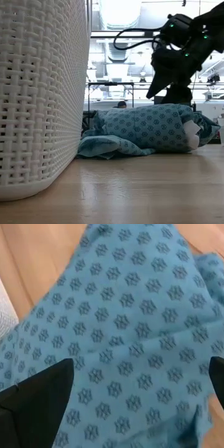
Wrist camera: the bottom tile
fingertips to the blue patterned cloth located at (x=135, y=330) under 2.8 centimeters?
no
